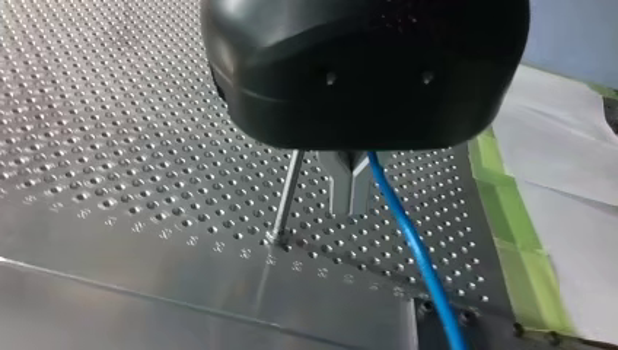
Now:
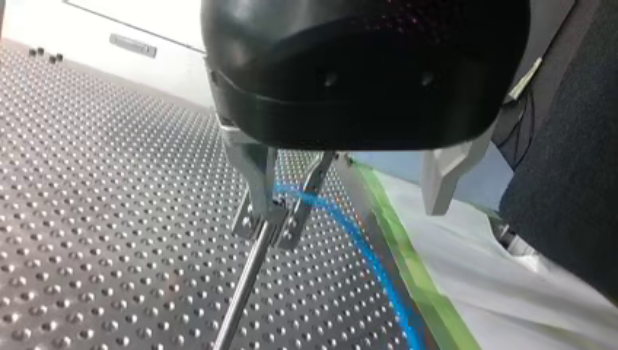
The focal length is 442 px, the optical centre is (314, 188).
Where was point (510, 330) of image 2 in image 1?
[572, 208]
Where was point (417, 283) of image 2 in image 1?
[484, 164]
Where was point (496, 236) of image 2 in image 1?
[608, 120]
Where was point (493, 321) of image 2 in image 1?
[555, 200]
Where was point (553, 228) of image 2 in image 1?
out of view
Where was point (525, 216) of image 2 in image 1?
out of view
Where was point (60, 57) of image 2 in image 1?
out of view
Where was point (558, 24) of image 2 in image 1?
out of view
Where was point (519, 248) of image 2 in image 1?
out of view
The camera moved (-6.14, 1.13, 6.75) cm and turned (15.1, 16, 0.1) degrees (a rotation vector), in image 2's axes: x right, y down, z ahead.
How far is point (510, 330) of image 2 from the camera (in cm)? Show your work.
Same point in image 1: (572, 208)
Lens distortion: small
Corrected for the turn = (572, 208) rotated by (-15.1, -16, -0.1) degrees = (434, 320)
Parallax in x = 434 - 510 = -76 px
Pixels from centre = 434 - 314 = 120 px
Depth = (focal length * move right - pixels from centre * move ahead) / parallax = (442 * (-6.14) - 120 * 6.75) / (-76) = (-2713.88 - 810) / (-76) = -3523.88 / (-76) = 46.4 cm
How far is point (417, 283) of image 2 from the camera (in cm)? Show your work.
Same point in image 1: (484, 164)
Lens distortion: small
Corrected for the turn = (484, 164) rotated by (-15.1, -16, -0.1) degrees = (354, 280)
Parallax in x = 354 - 417 = -63 px
Pixels from centre = 354 - 314 = 40 px
Depth = (focal length * move right - pixels from centre * move ahead) / parallax = (442 * (-6.14) - 40 * 6.75) / (-63) = (-2713.88 - 270) / (-63) = -2983.88 / (-63) = 47.4 cm
